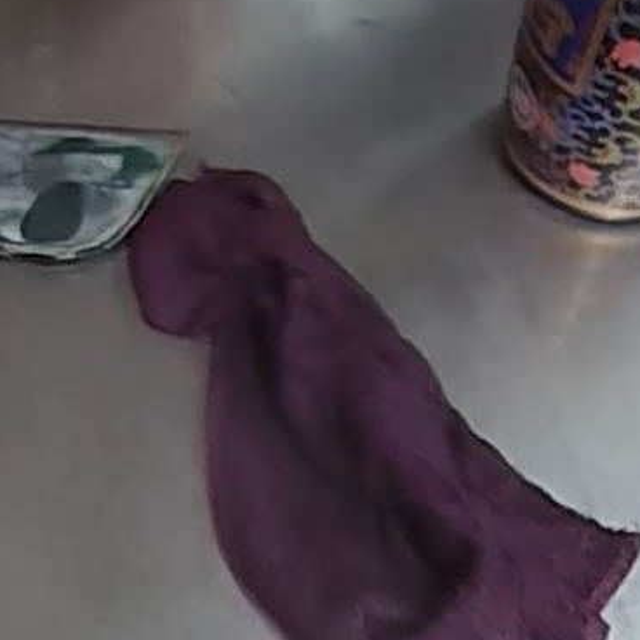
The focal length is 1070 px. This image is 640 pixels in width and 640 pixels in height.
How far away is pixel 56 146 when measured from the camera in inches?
15.00

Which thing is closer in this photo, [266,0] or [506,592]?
[506,592]

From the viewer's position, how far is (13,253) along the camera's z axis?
0.358m

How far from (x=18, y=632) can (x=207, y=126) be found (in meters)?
0.258

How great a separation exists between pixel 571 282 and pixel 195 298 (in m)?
0.128

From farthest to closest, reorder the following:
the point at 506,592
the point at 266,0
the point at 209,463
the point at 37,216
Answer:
the point at 266,0 → the point at 37,216 → the point at 209,463 → the point at 506,592

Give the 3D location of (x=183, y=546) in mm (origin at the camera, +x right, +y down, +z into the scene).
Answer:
(-41, 67, 318)

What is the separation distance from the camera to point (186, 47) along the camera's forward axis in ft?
1.543

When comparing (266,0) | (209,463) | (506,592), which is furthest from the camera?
(266,0)

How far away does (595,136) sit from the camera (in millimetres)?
345

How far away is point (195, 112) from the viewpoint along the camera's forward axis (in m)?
0.482

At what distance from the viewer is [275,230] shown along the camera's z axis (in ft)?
1.145

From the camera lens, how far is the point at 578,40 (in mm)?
321

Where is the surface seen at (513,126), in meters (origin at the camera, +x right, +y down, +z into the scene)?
(0.066, -0.066, 0.371)

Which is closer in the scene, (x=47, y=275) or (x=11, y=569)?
(x=11, y=569)

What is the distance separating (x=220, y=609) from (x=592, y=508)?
0.115 m

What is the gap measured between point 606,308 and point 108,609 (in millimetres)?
188

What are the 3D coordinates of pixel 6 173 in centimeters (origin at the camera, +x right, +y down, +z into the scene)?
(-11.2, -5.2, 37.2)

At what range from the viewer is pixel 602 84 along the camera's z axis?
32.6 cm

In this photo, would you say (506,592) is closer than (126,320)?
Yes

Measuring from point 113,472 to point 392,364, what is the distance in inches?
3.60

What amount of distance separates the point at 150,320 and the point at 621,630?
0.558 feet

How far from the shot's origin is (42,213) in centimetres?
36.2
